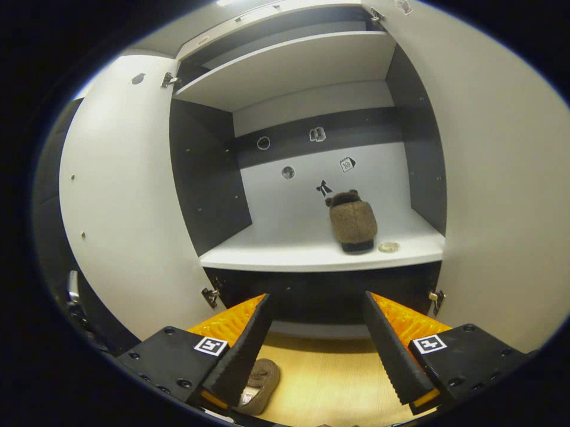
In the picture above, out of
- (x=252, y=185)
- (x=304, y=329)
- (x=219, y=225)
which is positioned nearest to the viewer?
(x=304, y=329)

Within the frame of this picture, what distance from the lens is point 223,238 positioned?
18.83 inches

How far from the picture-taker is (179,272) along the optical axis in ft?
1.064

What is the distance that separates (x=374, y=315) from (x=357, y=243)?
178 millimetres

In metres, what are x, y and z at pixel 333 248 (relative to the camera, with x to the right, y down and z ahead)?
(0.081, 0.067, 0.303)

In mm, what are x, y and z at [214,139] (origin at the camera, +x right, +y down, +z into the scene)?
(-212, -238, 483)

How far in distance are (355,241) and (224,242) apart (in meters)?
0.333

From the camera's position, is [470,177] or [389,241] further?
[389,241]

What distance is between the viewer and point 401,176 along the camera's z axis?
433mm

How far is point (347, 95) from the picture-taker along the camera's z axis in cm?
42.3

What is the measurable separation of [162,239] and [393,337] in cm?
37.7

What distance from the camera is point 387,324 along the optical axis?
0.081 meters

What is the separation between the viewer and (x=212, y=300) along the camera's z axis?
0.370 metres

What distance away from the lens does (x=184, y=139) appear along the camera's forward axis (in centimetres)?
38.1

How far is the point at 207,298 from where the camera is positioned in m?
0.361

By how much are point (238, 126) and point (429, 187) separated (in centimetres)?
58.1

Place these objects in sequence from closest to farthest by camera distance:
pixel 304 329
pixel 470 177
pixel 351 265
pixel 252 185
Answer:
1. pixel 470 177
2. pixel 351 265
3. pixel 304 329
4. pixel 252 185

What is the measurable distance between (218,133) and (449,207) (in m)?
0.592

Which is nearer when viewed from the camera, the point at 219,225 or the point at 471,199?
the point at 471,199

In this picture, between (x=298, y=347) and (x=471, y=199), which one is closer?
(x=471, y=199)

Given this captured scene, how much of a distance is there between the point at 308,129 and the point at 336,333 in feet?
1.898

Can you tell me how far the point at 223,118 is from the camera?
0.518 metres

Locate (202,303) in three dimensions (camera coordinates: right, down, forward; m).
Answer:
(-0.192, 0.219, 0.346)
